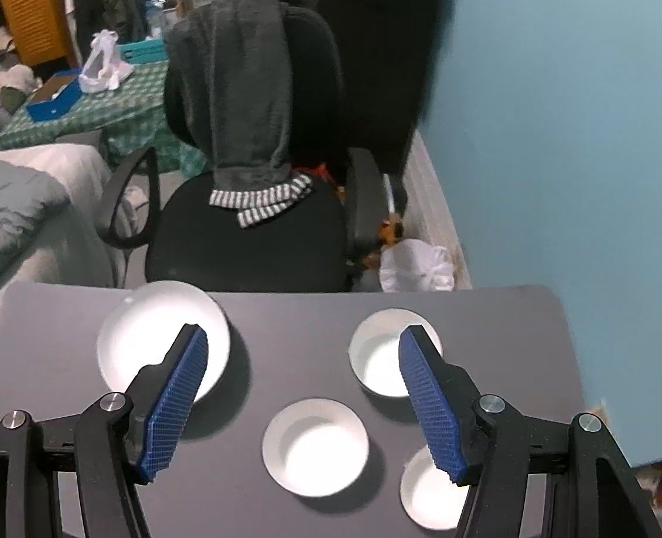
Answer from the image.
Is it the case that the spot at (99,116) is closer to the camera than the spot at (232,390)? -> no
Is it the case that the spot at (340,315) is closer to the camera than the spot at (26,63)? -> yes
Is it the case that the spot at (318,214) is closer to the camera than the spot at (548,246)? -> no
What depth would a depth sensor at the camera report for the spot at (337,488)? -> The depth is 32.7 cm.
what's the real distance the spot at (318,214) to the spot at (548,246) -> I'd say 52.1 cm.
